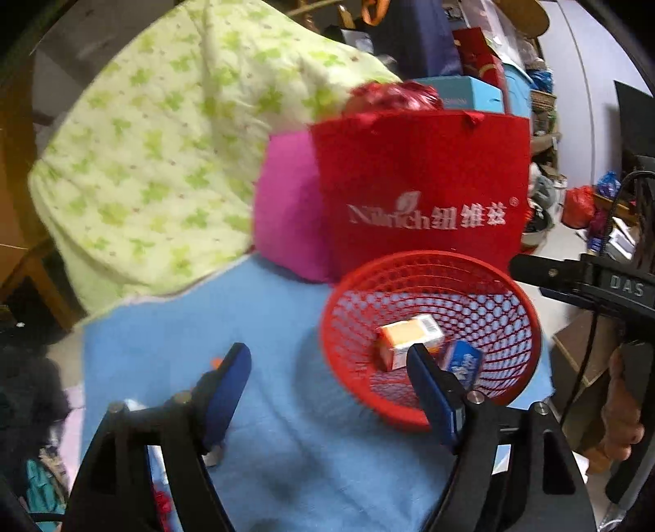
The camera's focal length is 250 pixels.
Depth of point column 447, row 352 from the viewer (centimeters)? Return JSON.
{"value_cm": 29.5}
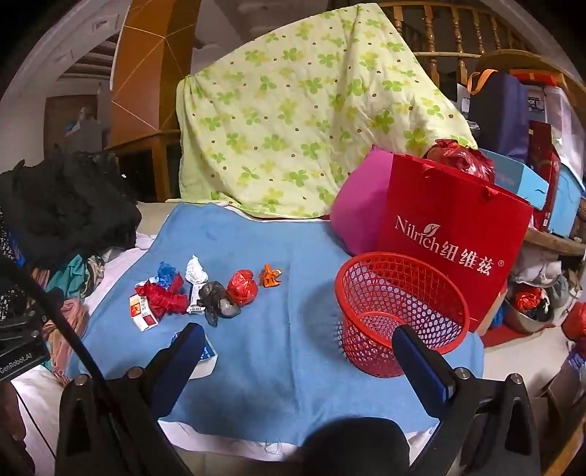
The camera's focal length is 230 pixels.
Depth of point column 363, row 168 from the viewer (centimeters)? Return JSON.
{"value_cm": 72.6}
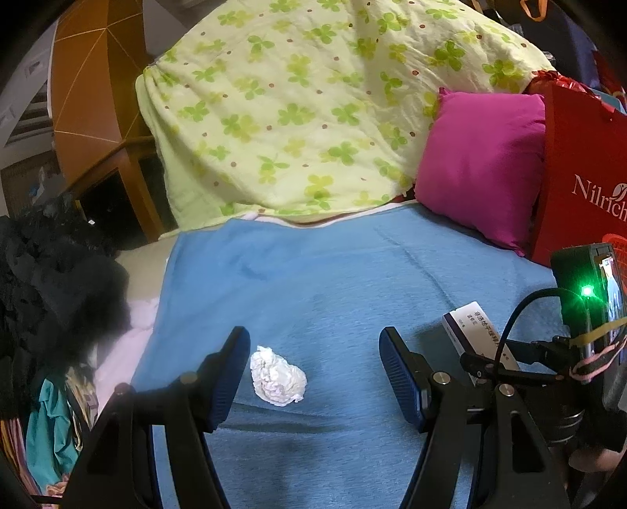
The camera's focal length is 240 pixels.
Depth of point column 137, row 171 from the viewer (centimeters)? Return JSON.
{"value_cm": 61.9}
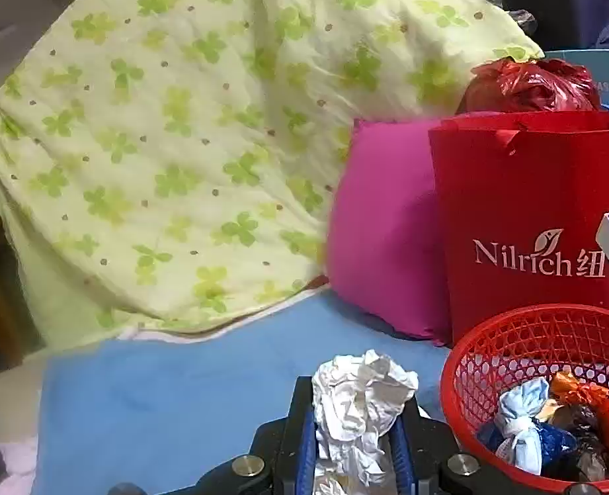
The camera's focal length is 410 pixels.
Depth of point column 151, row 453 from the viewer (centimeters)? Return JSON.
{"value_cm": 52.8}
